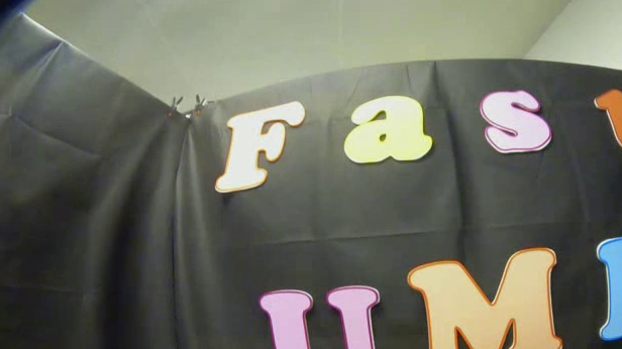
### Say the depth of the surface at <174, 156>. Answer in a sentence.
The surface at <174, 156> appears at a camera distance of 101.8 cm.

### Estimate the camera's range to the surface at <121, 176>. Answer in a sentence.
The image puts the surface at <121, 176> at a depth of 79.6 cm.

### I need to know which of the surface at <454, 285> and the surface at <153, 151> is farther from the camera. Answer in a sentence.
Of the surface at <454, 285> and the surface at <153, 151>, the more remote from the camera is the surface at <153, 151>.

### How much farther from the camera is the surface at <222, 274> than the surface at <359, 308>? Answer in a sentence.
Taking the surface at <359, 308> as the reference, the surface at <222, 274> is farther away by 17.0 cm.

### In this picture, how far from the camera is the surface at <214, 341>? Answer in a sentence.
The camera sees the surface at <214, 341> at a depth of 72.1 cm.

